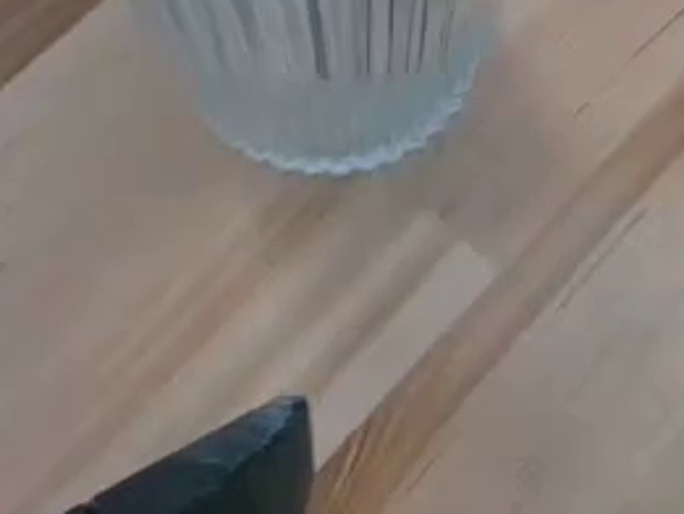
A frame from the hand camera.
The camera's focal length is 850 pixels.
### camera to the spot at pixel (459, 389) distance pls
Report lengths in cm. Just the number.
15.4

### From this vantage point, how far off is the spot at pixel (617, 381) in cm? Just the number.
15.3

### Give me the range from the camera to the spot at pixel (103, 200). Report lengths in cm. Just the number.
16.4

### From the viewpoint of this shot, is the spot at pixel (258, 449) under 4.5 centimetres away? Reply YES or NO.
NO

### i need the depth for the spot at pixel (6, 489)
Report lengths in cm. Just the number.
15.4

